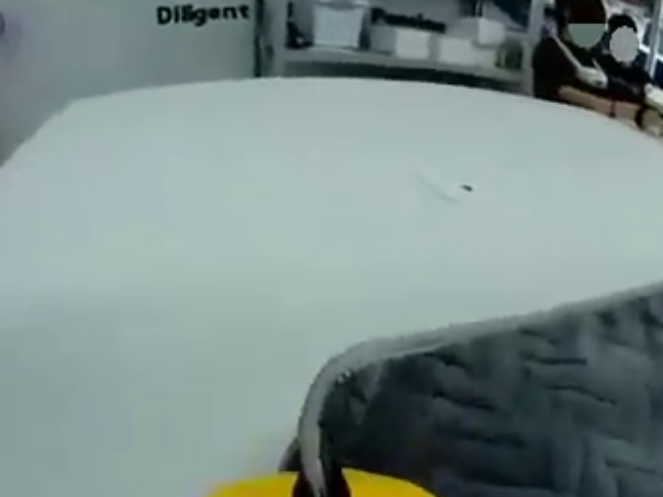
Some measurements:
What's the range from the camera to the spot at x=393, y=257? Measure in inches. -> 10.0 in
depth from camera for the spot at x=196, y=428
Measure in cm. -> 14.2 cm
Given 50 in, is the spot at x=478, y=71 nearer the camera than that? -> No
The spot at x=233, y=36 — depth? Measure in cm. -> 214.9 cm
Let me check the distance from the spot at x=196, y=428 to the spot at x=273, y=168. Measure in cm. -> 26.0 cm
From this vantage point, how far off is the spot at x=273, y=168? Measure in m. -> 0.363 m
